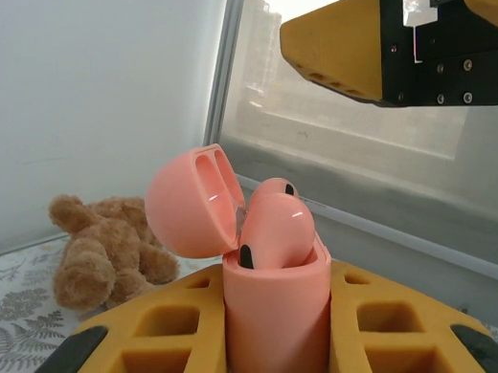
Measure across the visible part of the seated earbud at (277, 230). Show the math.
Actual span ≈ 1.4 cm
Edge pixels: (242, 230), (314, 230)
Span in the image = 314 - 242 = 72 px
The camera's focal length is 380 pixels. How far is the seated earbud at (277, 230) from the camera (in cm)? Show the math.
Distance from the camera = focal length * actual span / span in the image = 380 * 1.4 / 72 = 7.4 cm
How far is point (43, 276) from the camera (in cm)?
54.0
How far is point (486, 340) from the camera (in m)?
0.061
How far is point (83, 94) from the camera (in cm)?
68.7
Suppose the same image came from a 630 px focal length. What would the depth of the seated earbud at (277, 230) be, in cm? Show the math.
Distance from the camera = focal length * actual span / span in the image = 630 * 1.4 / 72 = 12.2 cm
